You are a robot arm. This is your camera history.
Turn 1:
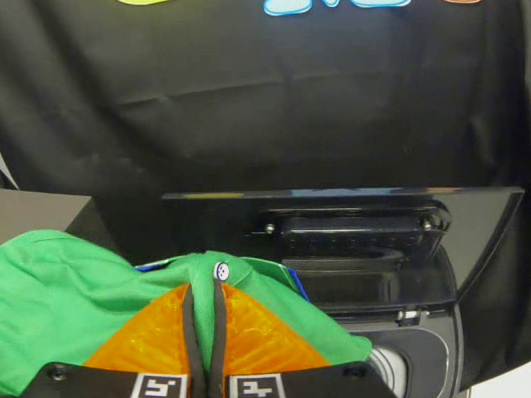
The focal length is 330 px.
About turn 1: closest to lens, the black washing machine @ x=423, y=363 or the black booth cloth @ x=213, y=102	the black washing machine
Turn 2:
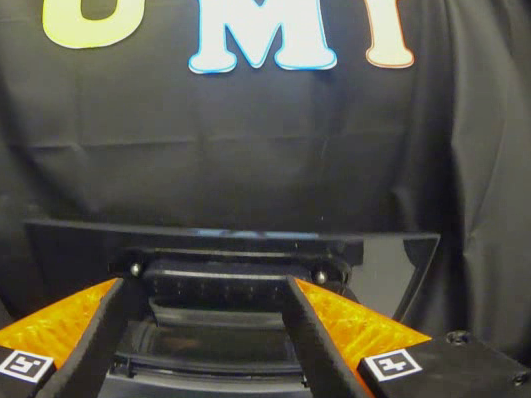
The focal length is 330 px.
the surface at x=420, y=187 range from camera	90.7 cm
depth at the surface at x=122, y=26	66.1 cm
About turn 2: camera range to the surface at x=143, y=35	67.8 cm
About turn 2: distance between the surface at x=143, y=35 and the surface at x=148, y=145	32.8 cm
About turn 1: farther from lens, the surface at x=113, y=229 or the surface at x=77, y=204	the surface at x=113, y=229
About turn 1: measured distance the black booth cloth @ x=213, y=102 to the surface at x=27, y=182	72.2 cm
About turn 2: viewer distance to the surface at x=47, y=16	59.8 cm
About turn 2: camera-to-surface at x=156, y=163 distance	78.6 cm
